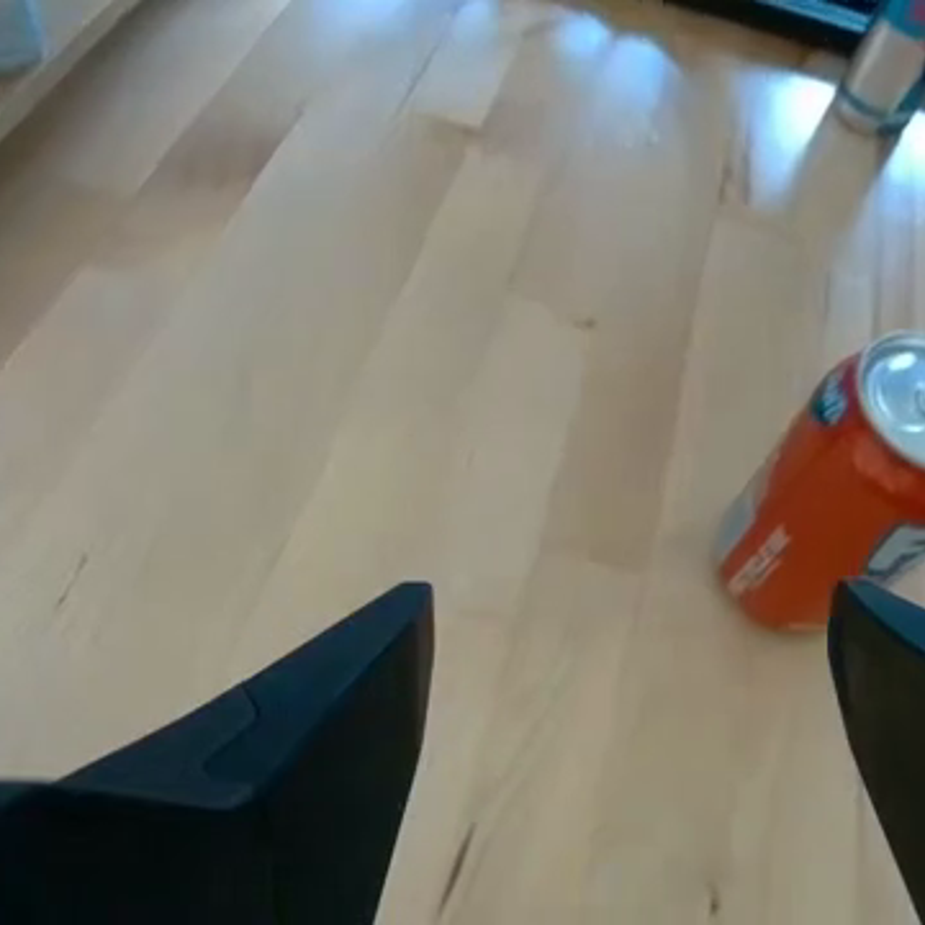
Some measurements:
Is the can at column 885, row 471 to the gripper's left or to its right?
right

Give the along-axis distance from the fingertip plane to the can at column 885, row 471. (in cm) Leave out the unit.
13.7

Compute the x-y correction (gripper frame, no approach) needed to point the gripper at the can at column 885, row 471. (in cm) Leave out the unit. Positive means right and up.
9.0, -2.9

